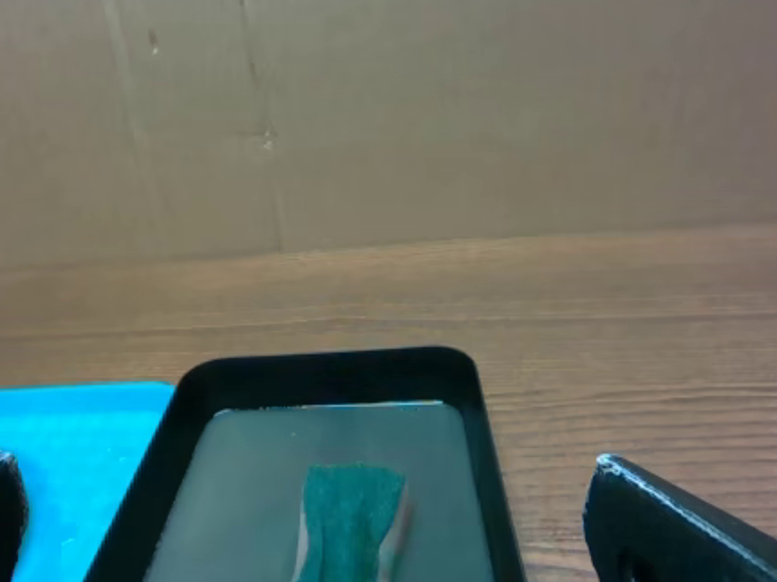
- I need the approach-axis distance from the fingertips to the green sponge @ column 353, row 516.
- around 5.3in
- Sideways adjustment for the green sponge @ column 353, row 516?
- right: 0.9in
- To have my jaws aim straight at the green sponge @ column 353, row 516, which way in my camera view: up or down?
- down
